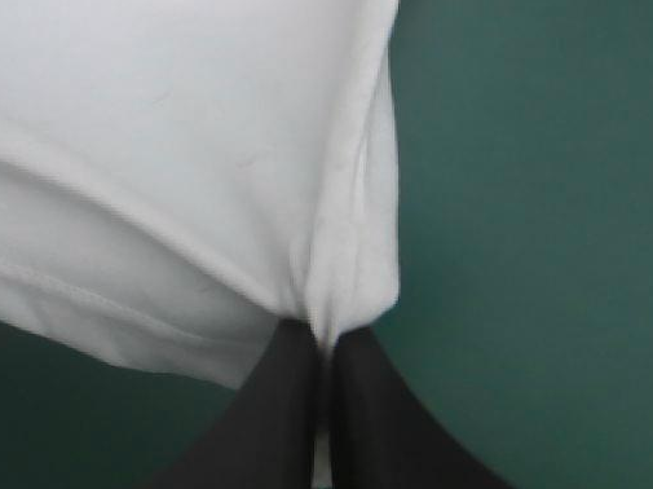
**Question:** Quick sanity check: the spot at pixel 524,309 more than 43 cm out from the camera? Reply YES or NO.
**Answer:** NO

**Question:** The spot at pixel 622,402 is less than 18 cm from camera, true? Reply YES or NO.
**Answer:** NO

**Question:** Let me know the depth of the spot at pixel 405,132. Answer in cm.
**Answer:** 24.8

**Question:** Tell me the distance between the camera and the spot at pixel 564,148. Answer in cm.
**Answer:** 24.7

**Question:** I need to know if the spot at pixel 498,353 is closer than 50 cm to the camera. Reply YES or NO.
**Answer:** YES

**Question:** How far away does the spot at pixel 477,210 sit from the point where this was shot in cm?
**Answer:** 24.8

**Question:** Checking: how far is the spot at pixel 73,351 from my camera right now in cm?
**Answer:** 24.6

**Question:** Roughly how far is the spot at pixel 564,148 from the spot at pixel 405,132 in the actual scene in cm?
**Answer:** 6.1

